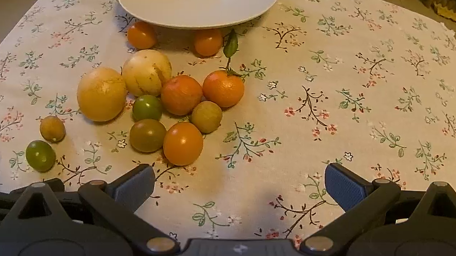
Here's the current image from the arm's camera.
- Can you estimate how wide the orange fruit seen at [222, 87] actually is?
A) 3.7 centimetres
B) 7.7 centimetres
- A
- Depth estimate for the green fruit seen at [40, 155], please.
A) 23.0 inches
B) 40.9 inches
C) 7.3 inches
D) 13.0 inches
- C
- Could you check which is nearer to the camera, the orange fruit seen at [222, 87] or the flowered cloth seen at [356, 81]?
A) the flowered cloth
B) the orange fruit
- B
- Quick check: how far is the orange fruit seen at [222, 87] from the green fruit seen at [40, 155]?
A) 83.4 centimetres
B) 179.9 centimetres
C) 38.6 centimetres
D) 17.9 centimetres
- D
